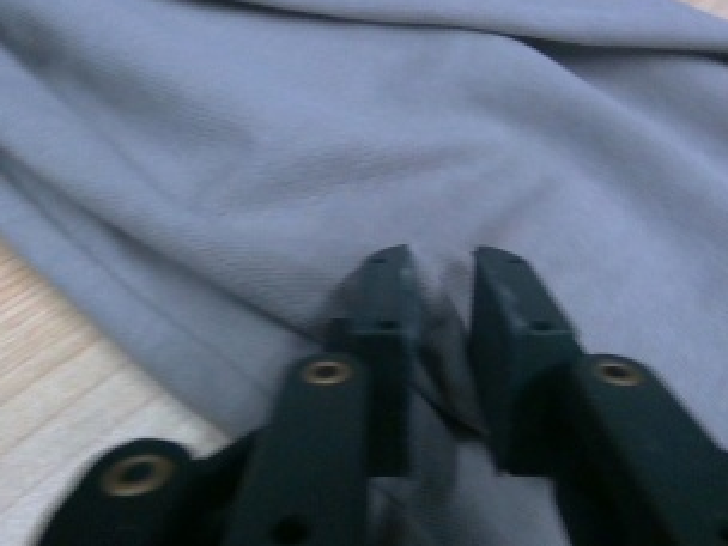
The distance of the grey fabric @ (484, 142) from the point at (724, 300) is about 61 mm.
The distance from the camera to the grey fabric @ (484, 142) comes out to 122 mm.
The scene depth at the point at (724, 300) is 101 mm.
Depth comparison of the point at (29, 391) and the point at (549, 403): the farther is the point at (29, 391).
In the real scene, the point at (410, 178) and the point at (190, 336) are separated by 57 mm, point to point.
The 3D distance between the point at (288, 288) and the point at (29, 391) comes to 58 mm.
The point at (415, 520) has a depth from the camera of 84 mm.
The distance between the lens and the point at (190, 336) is 96 mm.
